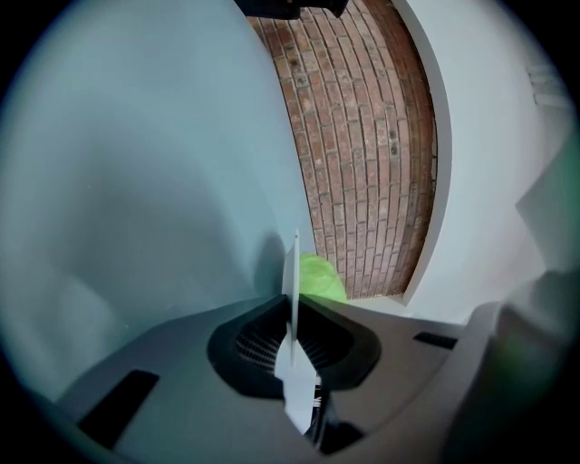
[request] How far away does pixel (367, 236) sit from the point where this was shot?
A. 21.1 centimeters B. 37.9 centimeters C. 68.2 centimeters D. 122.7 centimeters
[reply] C. 68.2 centimeters
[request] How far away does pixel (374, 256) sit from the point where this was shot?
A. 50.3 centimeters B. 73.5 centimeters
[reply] B. 73.5 centimeters
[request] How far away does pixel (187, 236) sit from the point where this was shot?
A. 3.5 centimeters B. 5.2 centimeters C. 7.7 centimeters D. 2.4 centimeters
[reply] C. 7.7 centimeters
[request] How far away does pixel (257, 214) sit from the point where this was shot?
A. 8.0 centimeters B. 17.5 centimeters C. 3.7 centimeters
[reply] B. 17.5 centimeters
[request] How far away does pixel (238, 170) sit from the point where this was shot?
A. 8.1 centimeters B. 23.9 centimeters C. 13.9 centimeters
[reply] C. 13.9 centimeters
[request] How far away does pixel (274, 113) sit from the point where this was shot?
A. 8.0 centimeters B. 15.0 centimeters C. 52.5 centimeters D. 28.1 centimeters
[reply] D. 28.1 centimeters
